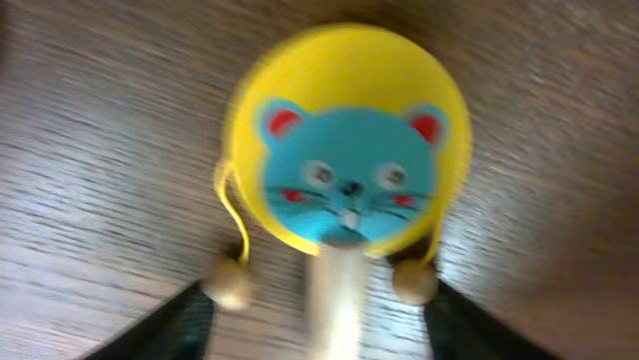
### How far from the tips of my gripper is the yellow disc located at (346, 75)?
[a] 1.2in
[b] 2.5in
b

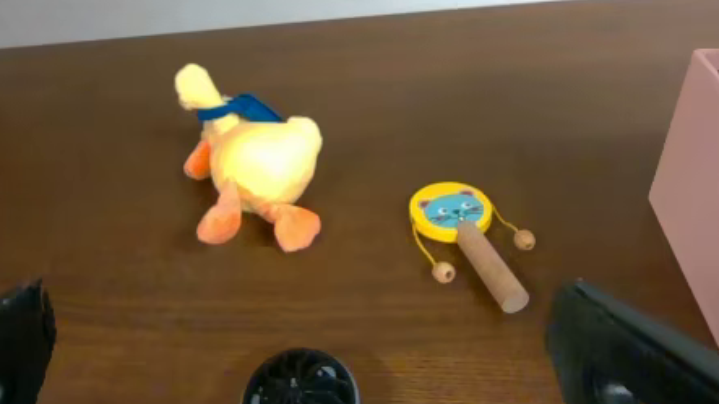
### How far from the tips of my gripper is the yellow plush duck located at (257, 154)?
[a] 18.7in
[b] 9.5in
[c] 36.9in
b

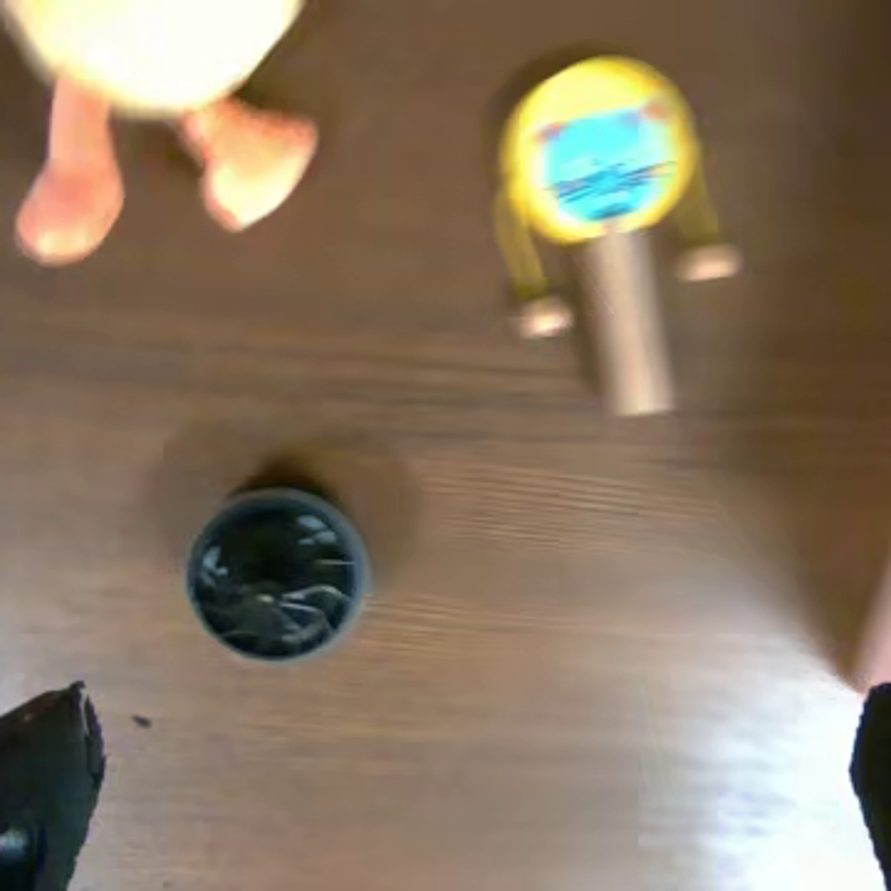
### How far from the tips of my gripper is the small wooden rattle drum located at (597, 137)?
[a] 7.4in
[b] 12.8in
a

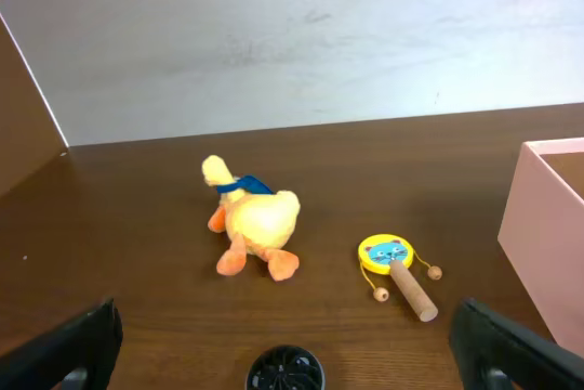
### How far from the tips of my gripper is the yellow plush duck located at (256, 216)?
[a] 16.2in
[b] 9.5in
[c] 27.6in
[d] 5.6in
b

